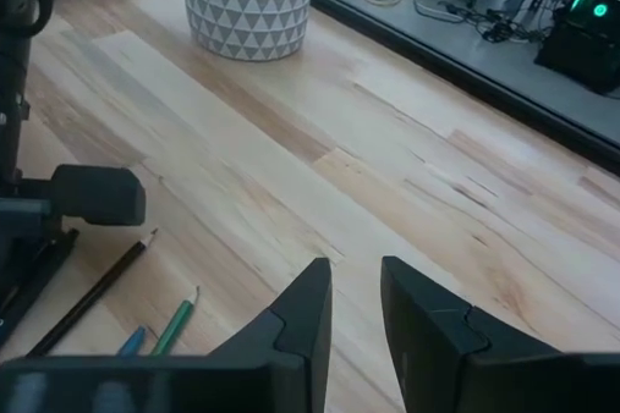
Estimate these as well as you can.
How far to the side of the end effector does the slim dark stick at (65, 324) lie?
1: right 149 millimeters
2: left 149 millimeters
2: left 149 millimeters
How far should the fingers shift up or down, in the wrist frame, to be in line with the black pencil at (45, 273)?
1: down 64 millimeters
2: up 64 millimeters
1: down 64 millimeters
Please report the up or down distance, in the wrist camera image, between the gripper's pointing line and the green pencil at (171, 334).
1: up 90 millimeters
2: down 90 millimeters
2: down 90 millimeters
